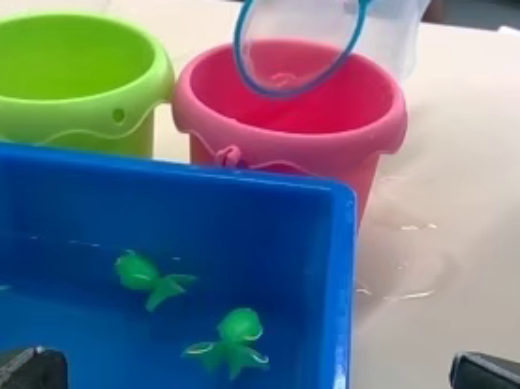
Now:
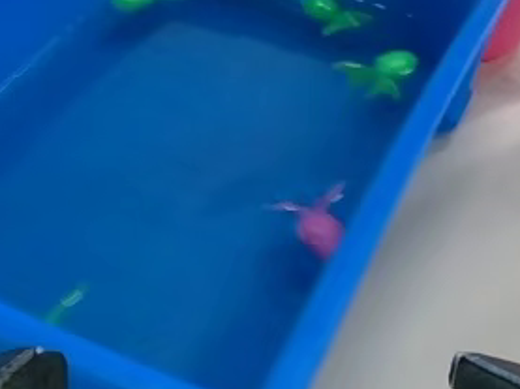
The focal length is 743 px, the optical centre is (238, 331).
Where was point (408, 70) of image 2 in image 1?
[258, 332]
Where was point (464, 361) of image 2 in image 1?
on the gripper
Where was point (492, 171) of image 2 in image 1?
out of view
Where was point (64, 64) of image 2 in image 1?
out of view
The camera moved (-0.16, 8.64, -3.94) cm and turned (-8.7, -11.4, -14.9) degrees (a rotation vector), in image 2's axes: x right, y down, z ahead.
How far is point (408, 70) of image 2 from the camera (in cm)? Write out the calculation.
Same point in image 1: (258, 332)
Lens distortion: small
With the camera's turn undone = (258, 332) rotated by (8.7, 11.4, 14.9) degrees = (422, 243)
Parallax in y = 243 - 70 = 173 px
Pixels from centre = 243 - 331 = -88 px
Depth = (focal length × move down - pixels from centre × move ahead) / parallax = (743 × 8.64 - (-88) × (-3.94)) / 173 = (6419.52 - 346.72) / 173 = 6072.8 / 173 = 35.1 cm
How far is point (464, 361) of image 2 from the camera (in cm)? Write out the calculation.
Same point in image 1: it moves with the camera, so can't triangulate
Depth by eye ≈ 9.6 cm
